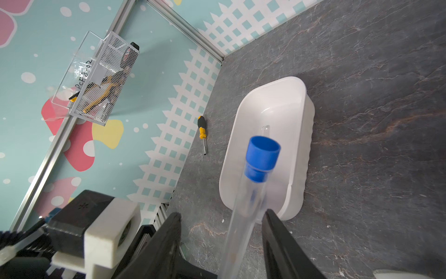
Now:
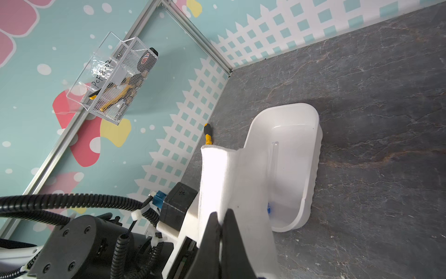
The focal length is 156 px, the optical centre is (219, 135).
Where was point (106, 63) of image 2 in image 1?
[87, 63]
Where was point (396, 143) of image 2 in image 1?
[402, 108]
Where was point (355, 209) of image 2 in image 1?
[354, 193]
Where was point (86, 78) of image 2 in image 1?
[69, 82]
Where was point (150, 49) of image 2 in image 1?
[131, 43]
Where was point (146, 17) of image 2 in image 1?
[126, 11]
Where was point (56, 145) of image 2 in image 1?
[48, 151]
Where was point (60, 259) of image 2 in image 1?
moved
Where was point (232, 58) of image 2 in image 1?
[223, 44]
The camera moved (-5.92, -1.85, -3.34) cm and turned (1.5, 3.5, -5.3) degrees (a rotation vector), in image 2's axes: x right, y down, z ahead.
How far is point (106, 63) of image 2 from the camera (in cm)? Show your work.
Same point in image 1: (87, 63)
Lens distortion: small, but non-square pixels can throw off triangulation
Depth by eye ≈ 50.2 cm
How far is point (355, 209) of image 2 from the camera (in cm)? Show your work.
Same point in image 1: (354, 193)
Lens distortion: small
Without the rotation = (354, 193) rotated by (-1.5, -3.5, 5.3) degrees = (334, 206)
Disparity in x = 334 − 355 = -21 px
Pixels from centre = 334 − 219 = 115 px
Depth = (focal length × move right − pixels from centre × move ahead) / disparity = (156 × (-5.92) − 115 × (-3.34)) / (-21) = (-923.52 − (-384.1)) / (-21) = -539.42 / (-21) = 25.7 cm
